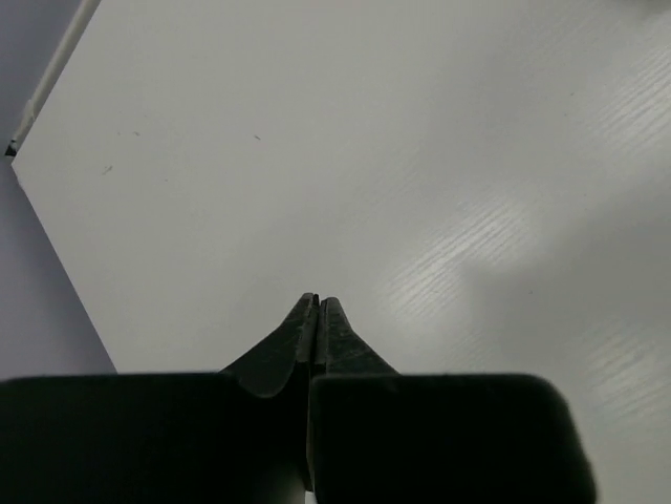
1. From the camera, how far is the point at x=330, y=46 (cm)?
29.1
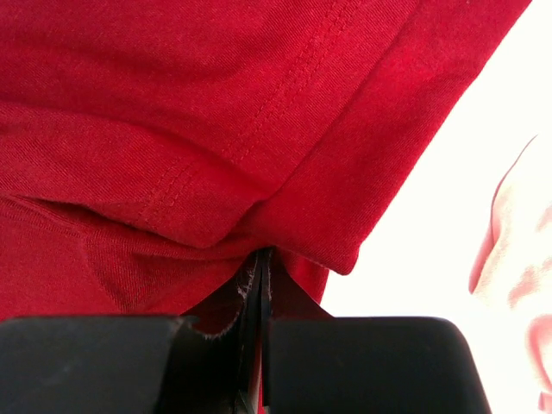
2. From the camera, how far is the point at x=229, y=186 (cm)?
12.6
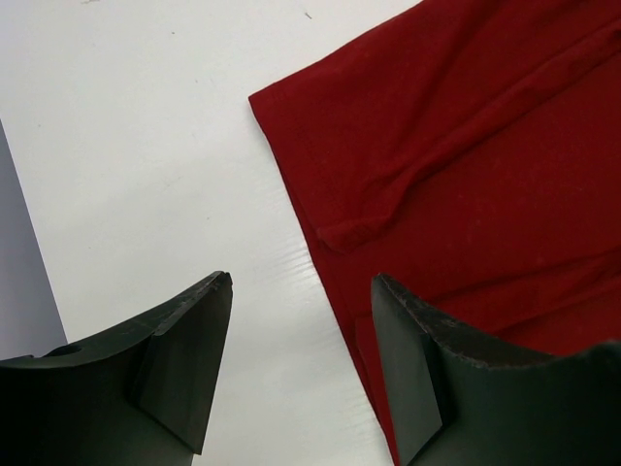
3. From the camera, how far is the point at x=387, y=151 (cm)?
22.9
